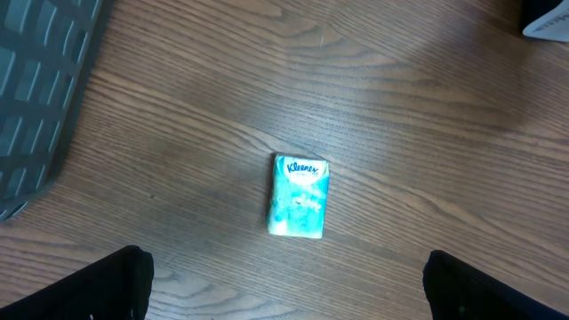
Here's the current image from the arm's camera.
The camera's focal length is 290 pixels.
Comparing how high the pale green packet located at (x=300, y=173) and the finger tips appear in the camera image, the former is higher.
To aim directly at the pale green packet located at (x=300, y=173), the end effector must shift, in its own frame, down.
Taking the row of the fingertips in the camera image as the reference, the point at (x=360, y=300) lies below it.
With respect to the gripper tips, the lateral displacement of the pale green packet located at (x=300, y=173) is 0.014 m right.
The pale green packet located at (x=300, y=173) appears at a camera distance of 0.268 m.
